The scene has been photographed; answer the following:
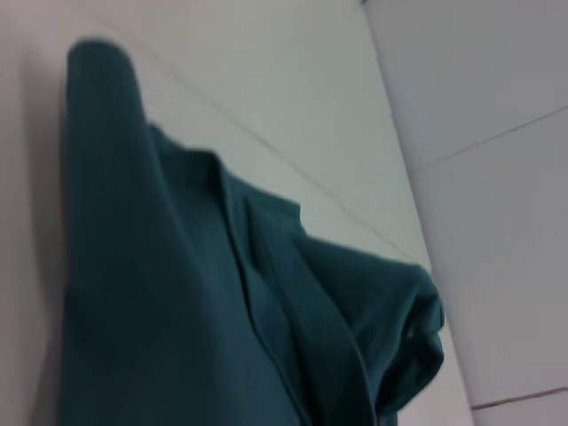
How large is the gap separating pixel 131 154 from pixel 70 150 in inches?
1.02

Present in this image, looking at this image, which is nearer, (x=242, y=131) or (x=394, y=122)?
(x=242, y=131)

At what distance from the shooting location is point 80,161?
221 millimetres

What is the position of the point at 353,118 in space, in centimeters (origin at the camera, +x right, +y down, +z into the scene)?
(10.1, -13.3, 72.8)

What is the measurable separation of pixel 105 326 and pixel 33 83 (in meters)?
0.12

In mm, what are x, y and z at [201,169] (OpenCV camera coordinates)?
(-43, -26, 301)

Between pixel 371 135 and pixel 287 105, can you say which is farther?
pixel 371 135

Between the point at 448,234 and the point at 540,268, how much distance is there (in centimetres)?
13.8

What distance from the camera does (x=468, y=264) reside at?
820 millimetres

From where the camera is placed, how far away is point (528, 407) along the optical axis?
71.7 centimetres

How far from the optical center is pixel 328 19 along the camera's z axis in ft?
2.58

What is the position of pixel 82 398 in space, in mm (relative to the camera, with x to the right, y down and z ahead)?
(-72, 67, 201)

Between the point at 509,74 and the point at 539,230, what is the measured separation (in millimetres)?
263

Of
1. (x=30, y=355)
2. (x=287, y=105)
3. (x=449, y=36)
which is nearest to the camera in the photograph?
(x=30, y=355)

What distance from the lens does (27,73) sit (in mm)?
248

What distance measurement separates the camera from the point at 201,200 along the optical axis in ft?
0.95

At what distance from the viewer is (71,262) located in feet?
0.71

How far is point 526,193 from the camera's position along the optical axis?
805 mm

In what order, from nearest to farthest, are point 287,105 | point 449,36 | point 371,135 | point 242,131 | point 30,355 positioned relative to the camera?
point 30,355 < point 242,131 < point 287,105 < point 371,135 < point 449,36

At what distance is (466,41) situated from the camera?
3.043 ft

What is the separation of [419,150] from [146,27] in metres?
0.65

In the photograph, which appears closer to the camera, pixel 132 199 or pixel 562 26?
pixel 132 199

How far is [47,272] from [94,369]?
4.5cm
